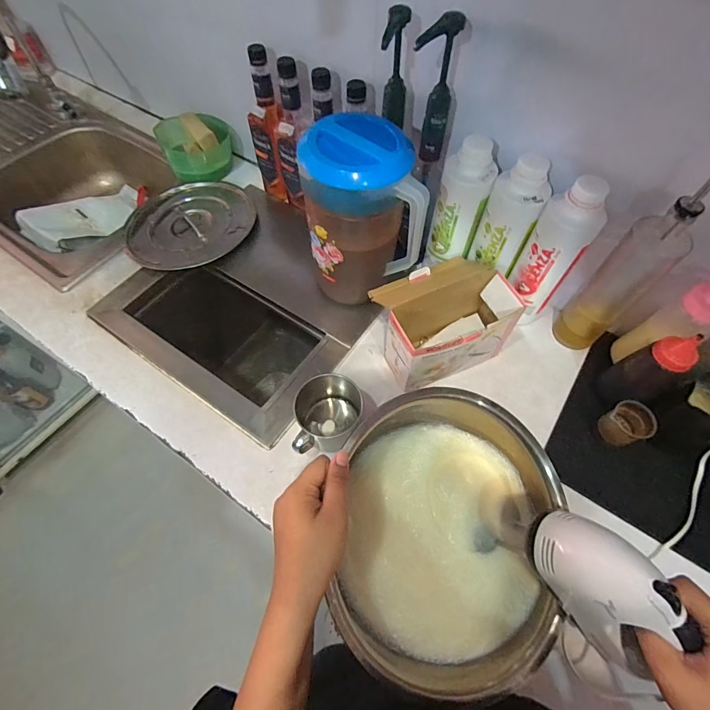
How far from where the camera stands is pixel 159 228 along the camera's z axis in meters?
0.787

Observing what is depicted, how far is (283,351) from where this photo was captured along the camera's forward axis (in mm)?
1108

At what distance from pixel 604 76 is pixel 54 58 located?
142.6cm

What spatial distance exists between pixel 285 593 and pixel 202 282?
82.3cm

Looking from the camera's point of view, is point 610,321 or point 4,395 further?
point 4,395

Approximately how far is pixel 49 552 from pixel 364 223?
5.665 feet

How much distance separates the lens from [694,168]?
0.453 metres

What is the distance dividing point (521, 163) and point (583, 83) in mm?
105

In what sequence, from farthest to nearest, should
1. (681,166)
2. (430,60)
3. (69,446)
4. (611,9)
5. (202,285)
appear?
(69,446) → (202,285) → (430,60) → (681,166) → (611,9)

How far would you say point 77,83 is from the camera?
1.094 m

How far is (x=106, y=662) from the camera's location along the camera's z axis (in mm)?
1303

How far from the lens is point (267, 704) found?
0.278 metres

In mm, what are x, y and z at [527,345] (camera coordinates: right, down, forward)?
(305, -17, 670)

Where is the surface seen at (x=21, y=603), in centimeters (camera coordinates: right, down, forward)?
(-117.2, 87.5, 133.5)

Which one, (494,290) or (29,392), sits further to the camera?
(29,392)

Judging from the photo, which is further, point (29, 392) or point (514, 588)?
point (29, 392)

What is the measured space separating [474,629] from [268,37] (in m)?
0.928

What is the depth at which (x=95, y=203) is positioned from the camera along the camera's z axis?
1034mm

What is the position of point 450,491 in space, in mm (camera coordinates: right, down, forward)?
(118, 169, 473)

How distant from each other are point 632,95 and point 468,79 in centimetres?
20.0

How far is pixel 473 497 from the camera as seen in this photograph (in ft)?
1.541

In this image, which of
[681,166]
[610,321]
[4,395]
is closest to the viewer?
[681,166]

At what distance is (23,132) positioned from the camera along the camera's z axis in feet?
3.220
